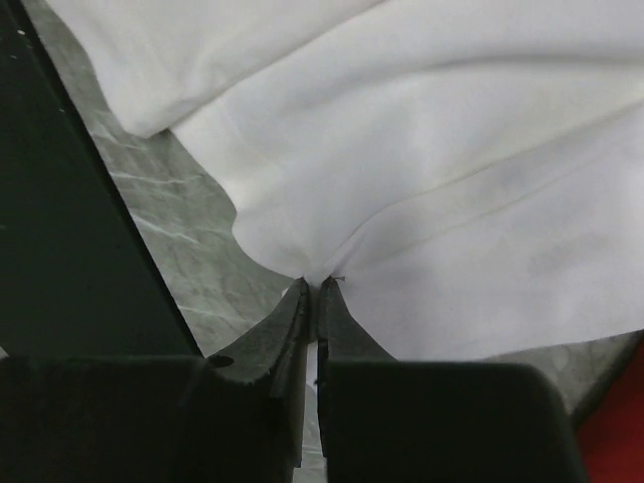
[INFO] range to the spot at (192, 54): 0.134 metres
[INFO] sensor-to-spot at (125, 177) distance: 0.171 metres
[INFO] closer to camera (the spot at (335, 271) vs the spot at (574, 50)): The spot at (574, 50)
[INFO] the spot at (574, 50) ↔ the spot at (361, 245) distance: 0.096 metres
[INFO] measured distance the spot at (272, 204) to the spot at (125, 177): 0.067 metres
[INFO] viewer distance to the spot at (272, 204): 0.162 metres
[INFO] viewer distance to the spot at (94, 30): 0.136 metres
